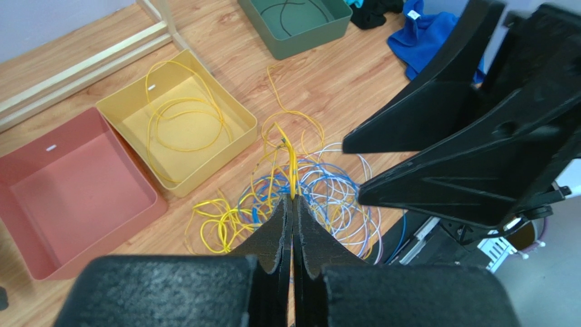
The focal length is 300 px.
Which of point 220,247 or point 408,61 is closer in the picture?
point 220,247

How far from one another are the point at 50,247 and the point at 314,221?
0.52 meters

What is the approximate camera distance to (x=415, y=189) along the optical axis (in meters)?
0.16

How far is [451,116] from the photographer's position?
19.8 cm

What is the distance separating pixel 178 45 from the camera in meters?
0.59

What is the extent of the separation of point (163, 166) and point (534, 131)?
0.51 metres

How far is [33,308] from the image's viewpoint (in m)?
0.42

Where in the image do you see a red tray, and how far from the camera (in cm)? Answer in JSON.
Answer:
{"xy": [68, 197], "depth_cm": 47.8}

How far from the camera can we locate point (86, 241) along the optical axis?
0.46m

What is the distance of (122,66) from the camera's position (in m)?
0.57

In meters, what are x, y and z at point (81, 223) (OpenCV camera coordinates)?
(-0.341, 0.091, 0.465)

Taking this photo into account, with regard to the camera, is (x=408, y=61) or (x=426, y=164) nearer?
(x=426, y=164)

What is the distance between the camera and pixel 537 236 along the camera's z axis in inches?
20.48

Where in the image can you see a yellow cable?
[292, 164]

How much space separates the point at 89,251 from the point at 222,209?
19.2cm

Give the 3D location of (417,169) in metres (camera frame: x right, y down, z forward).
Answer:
(0.064, 0.002, 0.154)

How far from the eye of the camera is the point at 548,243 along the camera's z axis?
1.699 ft

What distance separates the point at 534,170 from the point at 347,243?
0.38 meters

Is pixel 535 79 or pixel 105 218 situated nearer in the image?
pixel 535 79
